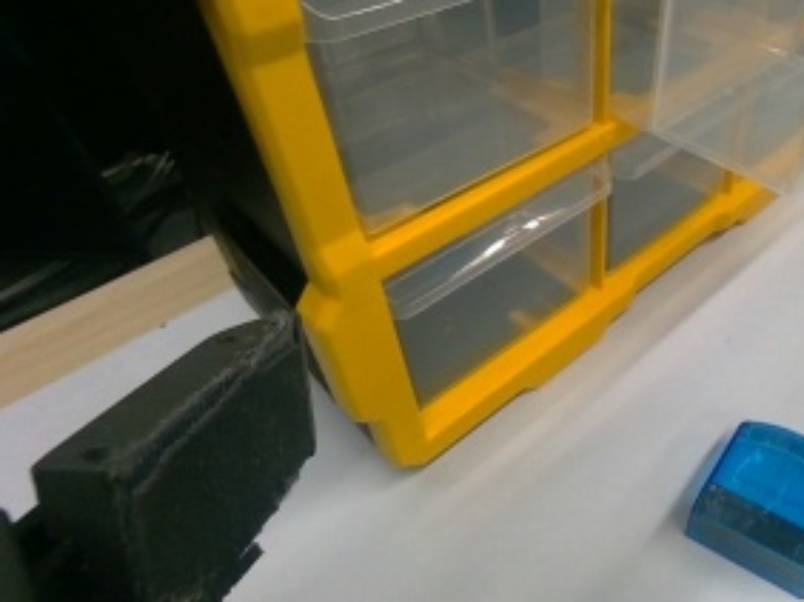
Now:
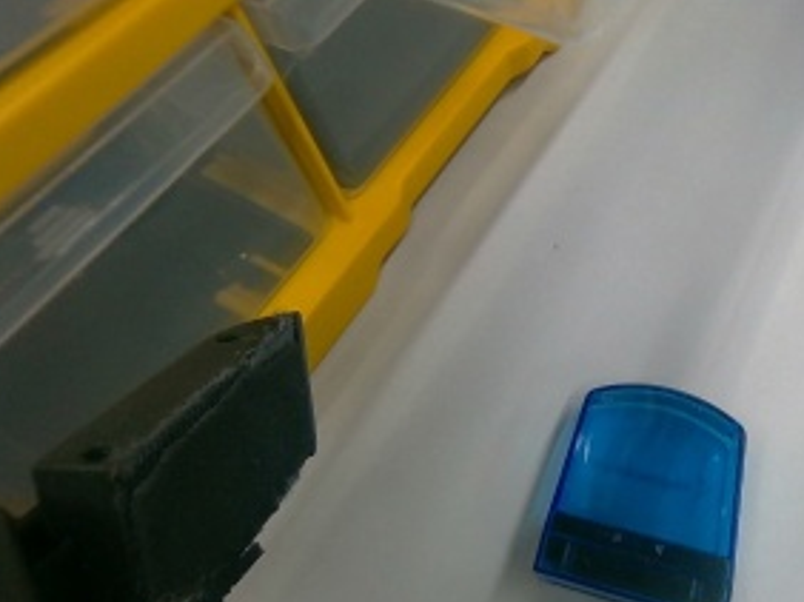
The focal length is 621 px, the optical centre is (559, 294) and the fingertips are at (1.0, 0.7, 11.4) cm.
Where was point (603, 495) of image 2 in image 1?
[742, 481]
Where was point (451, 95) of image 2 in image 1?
[675, 232]
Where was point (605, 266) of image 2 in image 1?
[761, 360]
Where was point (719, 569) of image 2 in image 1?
out of view
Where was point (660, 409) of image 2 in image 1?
[789, 449]
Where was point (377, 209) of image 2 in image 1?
[618, 287]
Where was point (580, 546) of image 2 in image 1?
[723, 505]
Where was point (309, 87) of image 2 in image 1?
[613, 203]
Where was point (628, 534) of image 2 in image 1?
[757, 507]
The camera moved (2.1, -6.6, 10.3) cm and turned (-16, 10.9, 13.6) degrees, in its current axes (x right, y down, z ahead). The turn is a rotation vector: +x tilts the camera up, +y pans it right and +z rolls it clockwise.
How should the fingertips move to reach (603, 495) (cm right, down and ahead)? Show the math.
Same point in image 1: (742, 481)
Lens distortion: small
Corrected for the turn = (742, 481) rotated by (16, -10.9, -13.6) degrees = (631, 269)
Parallax in y = 269 − 495 = -226 px
Pixels from centre = 269 − 294 = -25 px
Depth = (focal length × move down − pixels from centre × move ahead) ÷ parallax = (621 × (-6.6) − (-25) × 10.3) ÷ (-226) = (-4098.6 − (-257.5)) ÷ (-226) = -3841.1 ÷ (-226) = 17.0 cm
Right of the camera = (x − centre x) × depth ÷ focal length = (603 − 559) × 17.0 ÷ 621 = 1.2 cm
Down from the camera = (y − centre y) × depth ÷ focal length = (495 − 294) × 17.0 ÷ 621 = 5.5 cm
Offset = (right, down, depth) − fingertips = (1.2, 5.5, 17.0) − (1.0, 0.7, 11.4) = (0.2, 4.8, 5.6) cm
Between the fingers? no
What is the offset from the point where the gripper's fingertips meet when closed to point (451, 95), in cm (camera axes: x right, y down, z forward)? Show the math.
Same point in image 1: (675, 232)
Lens distortion: small
Corrected for the turn = (675, 232) rotated by (16, -10.9, -13.6) degrees = (520, 37)
Parallax in x = 520 − 451 = 69 px
Pixels from centre = 520 − 559 = -39 px
Depth = (focal length × move right − pixels from centre × move ahead) ÷ parallax = (621 × 2.1 − (-39) × 10.3) ÷ 69 = (1304.1 − (-401.7)) ÷ 69 = 1705.8 ÷ 69 = 24.7 cm
Right of the camera = (x − centre x) × depth ÷ focal length = (451 − 559) × 24.7 ÷ 621 = -4.3 cm
Down from the camera = (y − centre y) × depth ÷ focal length = (95 − 294) × 24.7 ÷ 621 = -7.9 cm
Offset = (right, down, depth) − fingertips = (-4.3, -7.9, 24.7) − (1.0, 0.7, 11.4) = (-5.3, -8.6, 13.3) cm
Between the fingers? no
